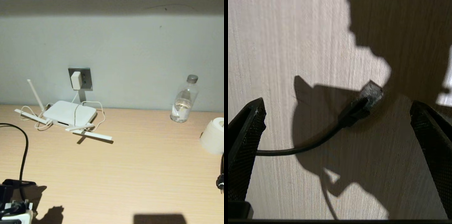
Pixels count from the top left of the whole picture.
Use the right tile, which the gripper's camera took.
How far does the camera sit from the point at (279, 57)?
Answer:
Close to 6.8 inches.
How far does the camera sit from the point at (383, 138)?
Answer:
Close to 6.1 inches.
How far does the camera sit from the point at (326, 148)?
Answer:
Close to 7.4 inches.
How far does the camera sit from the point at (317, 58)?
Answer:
Close to 6.1 inches.
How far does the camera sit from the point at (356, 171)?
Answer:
Close to 7.1 inches.
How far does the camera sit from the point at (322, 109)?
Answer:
Close to 6.8 inches.
